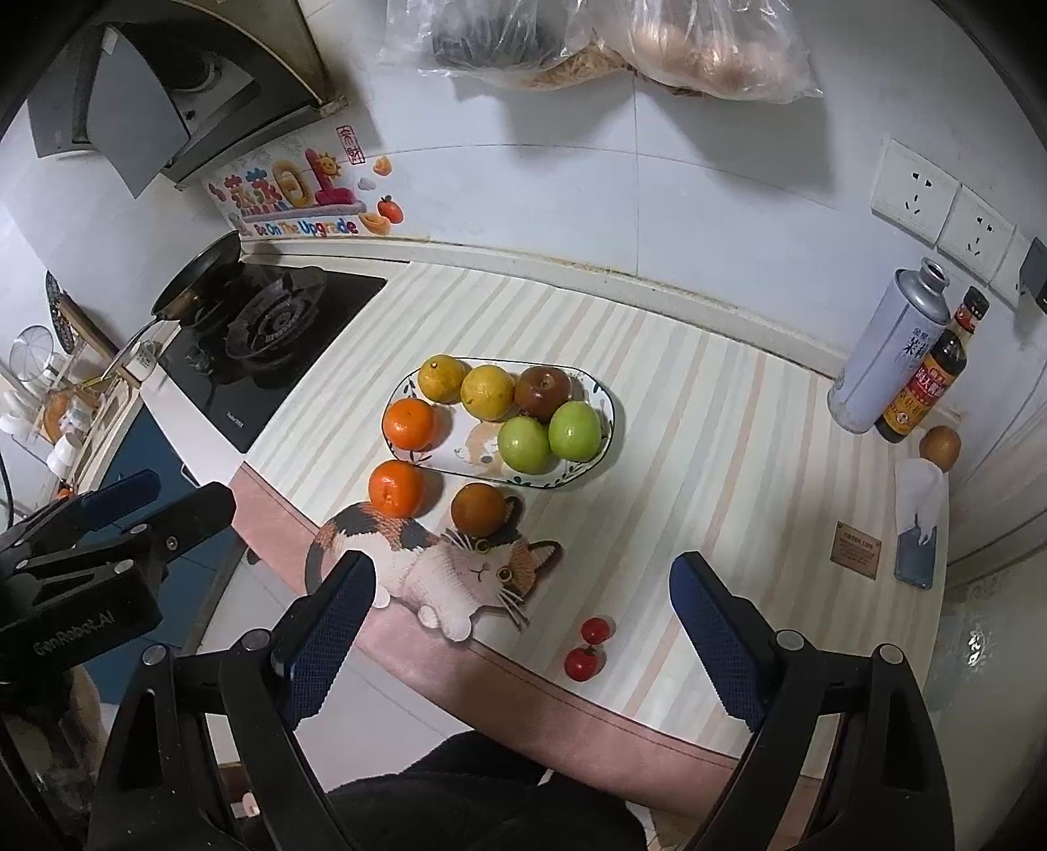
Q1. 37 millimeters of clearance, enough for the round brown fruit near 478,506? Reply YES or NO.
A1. NO

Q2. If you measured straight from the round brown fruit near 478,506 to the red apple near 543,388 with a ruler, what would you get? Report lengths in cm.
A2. Around 14.2 centimeters, point to point.

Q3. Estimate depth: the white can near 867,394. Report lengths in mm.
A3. Estimated at 342 millimeters.

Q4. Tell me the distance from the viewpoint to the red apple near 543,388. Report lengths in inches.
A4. It's 16.8 inches away.

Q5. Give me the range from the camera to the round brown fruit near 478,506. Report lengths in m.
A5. It's roughly 0.387 meters from the lens.

